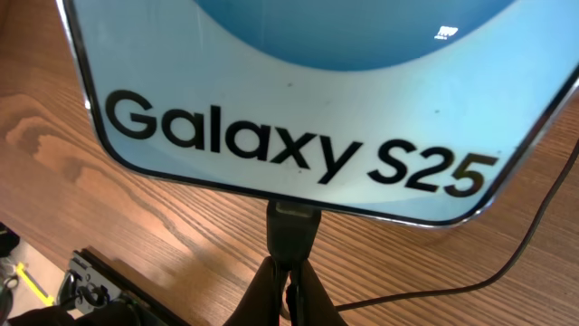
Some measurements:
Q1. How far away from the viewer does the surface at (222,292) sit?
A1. 378 millimeters.

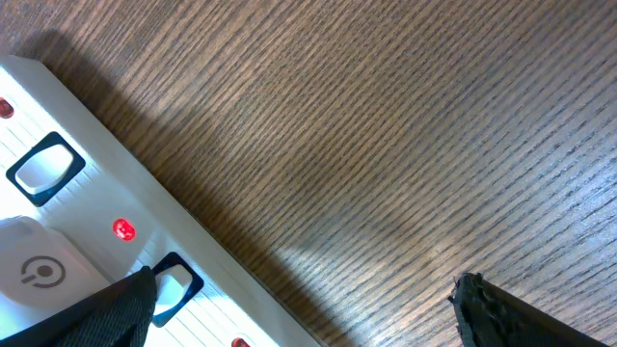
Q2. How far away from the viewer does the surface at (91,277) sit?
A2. 85 millimeters.

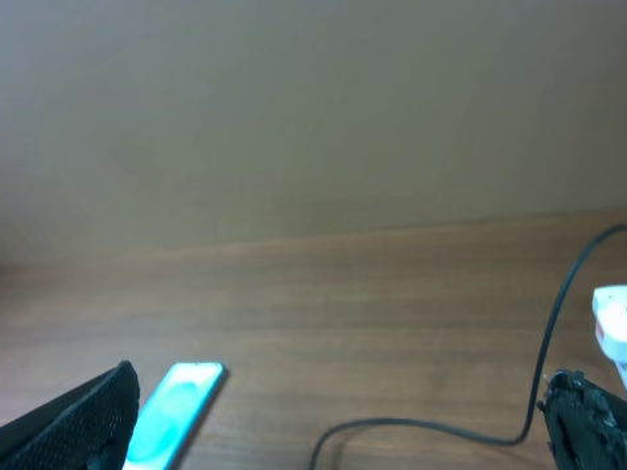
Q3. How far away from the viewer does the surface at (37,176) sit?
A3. 809 millimeters.

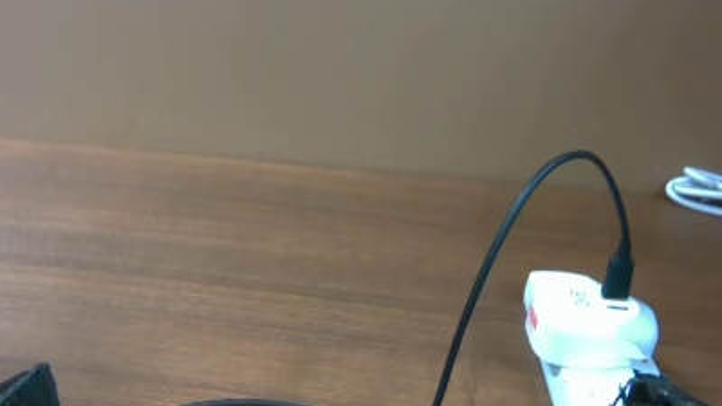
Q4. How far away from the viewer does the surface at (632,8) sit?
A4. 554 millimeters.

